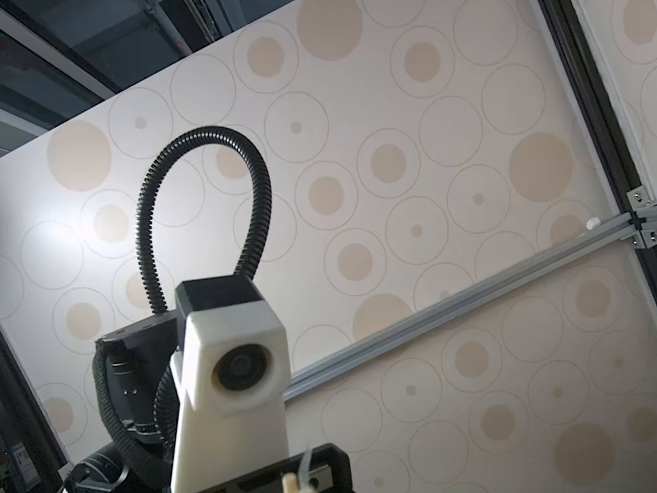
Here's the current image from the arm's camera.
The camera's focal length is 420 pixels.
i need the depth for the surface at (466,381)
Give it in cm. A rough figure will do. Digits only. -> 67
So is the surface at (68,385) further from the camera than 200 cm, would you say? Return a boolean. -> false
does the camera sit more than 160 cm from the surface at (531,173)
Return a boolean. -> false
Please report the distance between the lens and the surface at (185,72). Give it in cm. A rough figure will do. Digits only. -> 70
